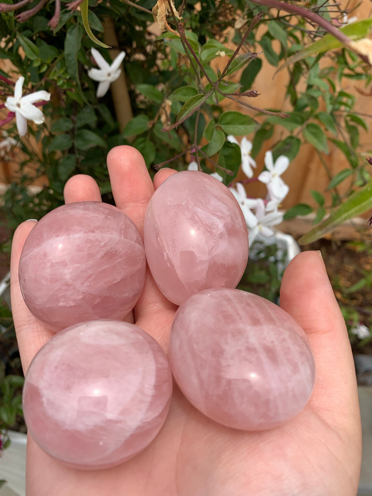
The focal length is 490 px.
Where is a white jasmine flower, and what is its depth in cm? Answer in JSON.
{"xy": [26, 106], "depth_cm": 22.4}
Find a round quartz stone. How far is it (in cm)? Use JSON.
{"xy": [97, 393], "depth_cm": 18.1}
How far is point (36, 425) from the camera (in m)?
0.184
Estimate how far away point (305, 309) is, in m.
0.226
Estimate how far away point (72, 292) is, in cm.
21.3
